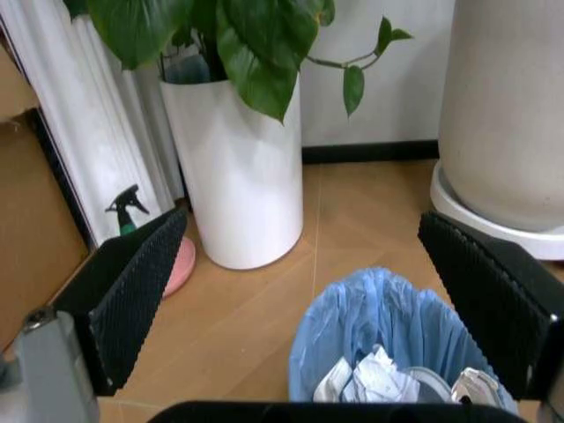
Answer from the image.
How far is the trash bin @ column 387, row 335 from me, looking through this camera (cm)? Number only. 41.4
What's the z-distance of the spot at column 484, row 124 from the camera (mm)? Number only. 613
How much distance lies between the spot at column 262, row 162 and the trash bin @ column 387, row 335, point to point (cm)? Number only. 42.2
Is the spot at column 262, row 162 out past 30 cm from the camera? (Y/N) Y
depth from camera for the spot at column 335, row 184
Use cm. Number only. 105.9
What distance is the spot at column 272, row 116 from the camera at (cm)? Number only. 58.0
